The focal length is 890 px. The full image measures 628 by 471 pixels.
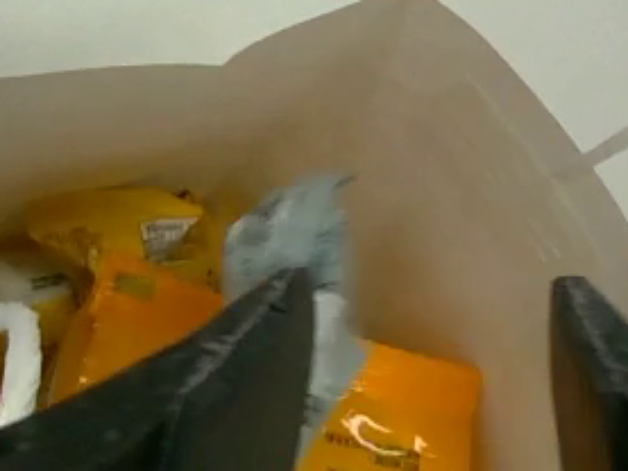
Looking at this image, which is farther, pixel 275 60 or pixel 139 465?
pixel 275 60

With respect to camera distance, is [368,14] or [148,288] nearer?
[368,14]

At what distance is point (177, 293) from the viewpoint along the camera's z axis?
0.29 m

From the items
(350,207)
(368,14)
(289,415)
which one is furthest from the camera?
(350,207)

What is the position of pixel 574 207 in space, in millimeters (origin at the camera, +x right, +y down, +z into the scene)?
(74, -8, 245)

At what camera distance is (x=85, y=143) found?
0.26 m

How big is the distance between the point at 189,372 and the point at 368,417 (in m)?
0.19

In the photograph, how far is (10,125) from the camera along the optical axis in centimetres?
22.6

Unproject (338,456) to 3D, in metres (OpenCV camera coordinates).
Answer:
(0.008, 0.067, 0.275)

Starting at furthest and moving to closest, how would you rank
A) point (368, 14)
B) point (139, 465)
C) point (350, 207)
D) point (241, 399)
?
point (350, 207)
point (368, 14)
point (241, 399)
point (139, 465)

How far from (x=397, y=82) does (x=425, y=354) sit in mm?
104

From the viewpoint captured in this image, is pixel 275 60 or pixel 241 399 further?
pixel 275 60

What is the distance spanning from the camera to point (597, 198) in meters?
0.24

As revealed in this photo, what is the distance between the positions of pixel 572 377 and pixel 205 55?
1.372ft

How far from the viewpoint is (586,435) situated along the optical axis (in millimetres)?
100

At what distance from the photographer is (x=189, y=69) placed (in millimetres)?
216

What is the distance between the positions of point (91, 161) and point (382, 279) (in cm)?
11.2

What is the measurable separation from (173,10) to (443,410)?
300 mm

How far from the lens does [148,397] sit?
9.5 cm

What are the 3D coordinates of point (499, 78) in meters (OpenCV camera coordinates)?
(0.051, -0.043, 0.238)

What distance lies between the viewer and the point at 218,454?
98mm

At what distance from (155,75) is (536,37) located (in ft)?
1.38

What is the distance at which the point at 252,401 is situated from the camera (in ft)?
0.36
